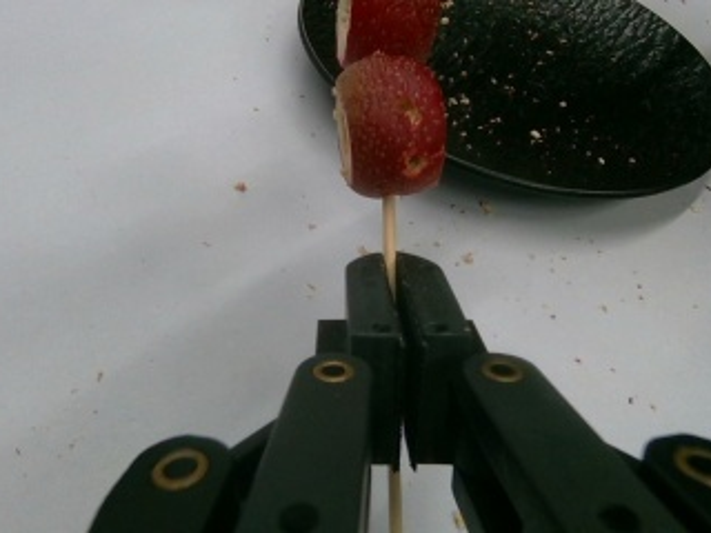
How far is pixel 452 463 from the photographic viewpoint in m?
0.080

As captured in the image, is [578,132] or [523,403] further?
[578,132]

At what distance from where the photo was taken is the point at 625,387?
6.26 inches

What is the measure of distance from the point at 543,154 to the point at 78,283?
181 millimetres

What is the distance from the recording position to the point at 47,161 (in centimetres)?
17.7

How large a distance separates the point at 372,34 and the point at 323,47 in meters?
0.121

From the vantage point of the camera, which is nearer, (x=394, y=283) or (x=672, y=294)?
(x=394, y=283)

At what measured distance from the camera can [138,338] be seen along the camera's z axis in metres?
0.143

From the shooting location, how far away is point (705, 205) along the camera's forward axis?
21.9 centimetres

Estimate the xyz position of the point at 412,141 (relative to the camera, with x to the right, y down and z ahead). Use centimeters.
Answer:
(1.1, -2.3, 9.1)

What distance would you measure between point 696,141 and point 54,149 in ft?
0.873

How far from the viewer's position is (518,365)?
7.3 cm

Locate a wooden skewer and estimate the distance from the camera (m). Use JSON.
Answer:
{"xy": [387, 236], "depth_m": 0.104}

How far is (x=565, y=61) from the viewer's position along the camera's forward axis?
0.258 metres

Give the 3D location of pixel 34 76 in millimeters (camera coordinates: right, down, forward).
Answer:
(-138, -82, 202)

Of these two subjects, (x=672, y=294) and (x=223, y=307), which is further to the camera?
(x=672, y=294)

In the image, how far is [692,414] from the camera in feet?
0.514

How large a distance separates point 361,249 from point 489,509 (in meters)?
0.116
